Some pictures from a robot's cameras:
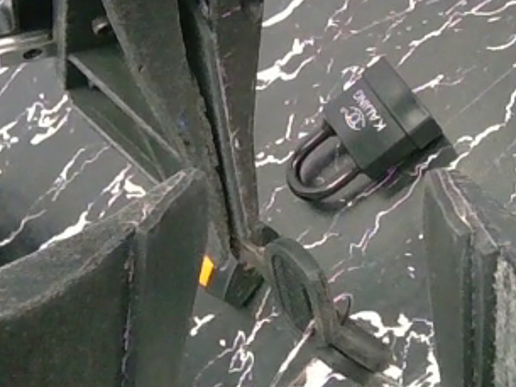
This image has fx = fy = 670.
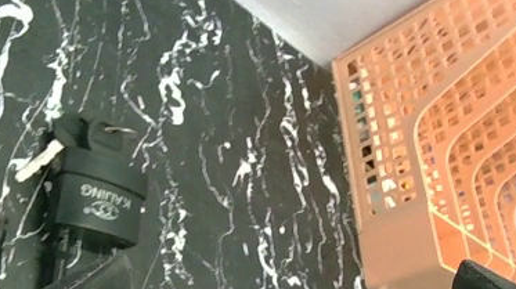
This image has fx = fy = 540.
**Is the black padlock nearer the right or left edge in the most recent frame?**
Left.

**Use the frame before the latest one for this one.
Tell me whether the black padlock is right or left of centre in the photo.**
Right.

